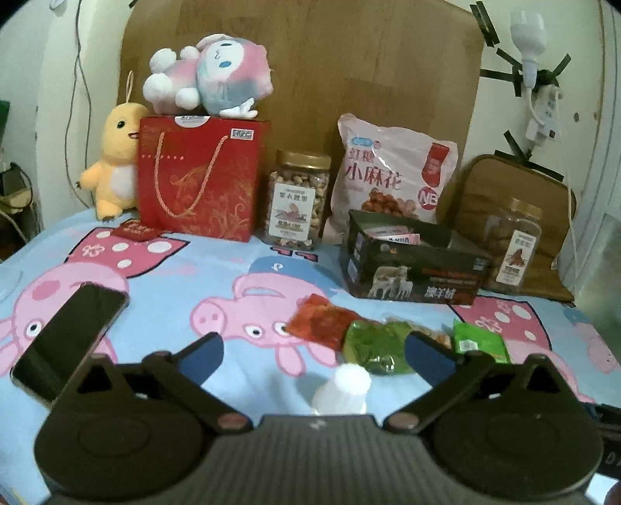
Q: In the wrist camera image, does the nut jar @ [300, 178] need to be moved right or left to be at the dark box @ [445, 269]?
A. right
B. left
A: A.
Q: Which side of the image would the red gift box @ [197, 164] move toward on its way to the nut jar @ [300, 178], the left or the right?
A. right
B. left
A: A.
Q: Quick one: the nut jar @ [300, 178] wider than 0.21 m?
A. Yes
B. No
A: B.
